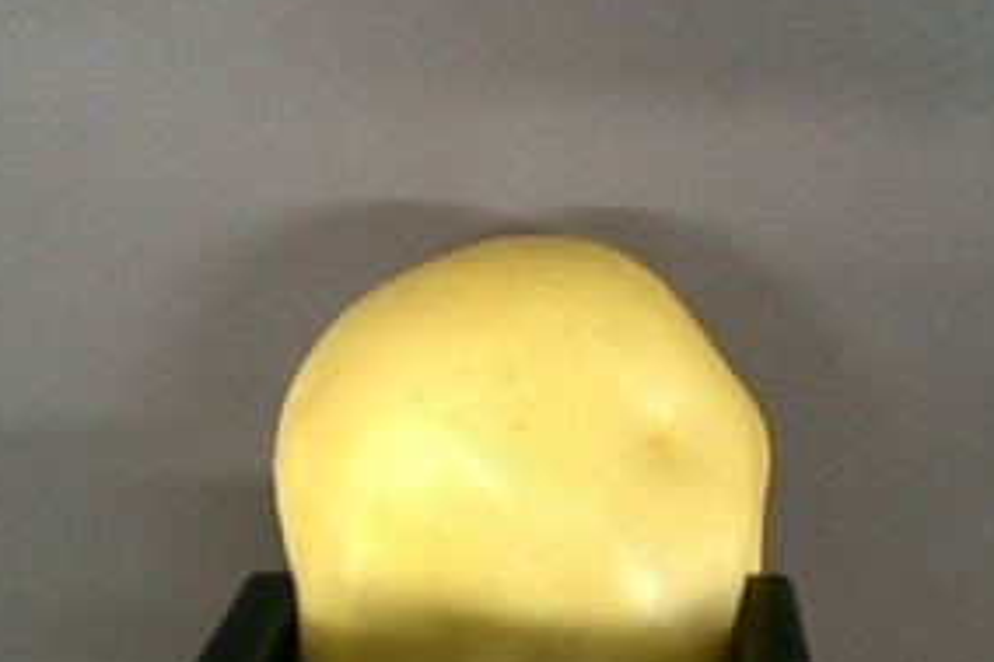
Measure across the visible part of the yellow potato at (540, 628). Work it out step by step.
True size ~ 4.6 cm
Edges: (302, 628), (729, 628)
Apparent size = 729 - 302 = 427 px
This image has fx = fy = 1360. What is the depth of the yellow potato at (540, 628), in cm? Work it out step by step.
Depth = focal length * true size / apparent size = 1360 * 4.6 / 427 = 14.7 cm
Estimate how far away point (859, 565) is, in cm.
18.2
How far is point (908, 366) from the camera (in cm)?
17.5
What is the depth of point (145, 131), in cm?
16.0
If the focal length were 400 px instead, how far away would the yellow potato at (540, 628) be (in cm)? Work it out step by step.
Depth = focal length * true size / apparent size = 400 * 4.6 / 427 = 4.3 cm
